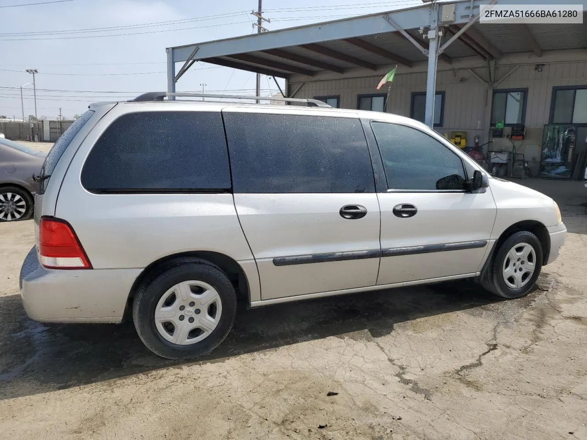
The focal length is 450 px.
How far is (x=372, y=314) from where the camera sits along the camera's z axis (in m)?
3.96

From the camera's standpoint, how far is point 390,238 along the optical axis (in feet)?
11.7

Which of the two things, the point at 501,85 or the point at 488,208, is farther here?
the point at 501,85

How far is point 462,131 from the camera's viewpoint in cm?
1503

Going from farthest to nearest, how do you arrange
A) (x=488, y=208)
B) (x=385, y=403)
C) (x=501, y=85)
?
(x=501, y=85)
(x=488, y=208)
(x=385, y=403)

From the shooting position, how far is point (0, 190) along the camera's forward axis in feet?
24.5

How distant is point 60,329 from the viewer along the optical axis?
141 inches

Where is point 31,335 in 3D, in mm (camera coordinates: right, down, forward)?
(-2027, 892, 3506)

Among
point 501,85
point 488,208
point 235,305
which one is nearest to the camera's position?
point 235,305

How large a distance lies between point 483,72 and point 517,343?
12983 millimetres

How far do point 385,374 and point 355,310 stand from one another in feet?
3.56

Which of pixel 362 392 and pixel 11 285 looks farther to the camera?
pixel 11 285

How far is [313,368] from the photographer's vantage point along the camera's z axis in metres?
3.04

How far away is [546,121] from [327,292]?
43.0 feet

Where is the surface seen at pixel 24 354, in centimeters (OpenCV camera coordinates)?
(-191, 95, 321)

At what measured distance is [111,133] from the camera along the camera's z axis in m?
2.91

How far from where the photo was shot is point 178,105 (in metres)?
3.12

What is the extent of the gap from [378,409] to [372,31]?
897cm

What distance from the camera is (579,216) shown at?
846 cm

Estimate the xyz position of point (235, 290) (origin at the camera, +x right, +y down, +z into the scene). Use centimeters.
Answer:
(-42, 51, 324)

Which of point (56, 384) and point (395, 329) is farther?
point (395, 329)

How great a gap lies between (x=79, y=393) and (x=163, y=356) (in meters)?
0.54

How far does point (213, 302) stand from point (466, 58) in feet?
46.1
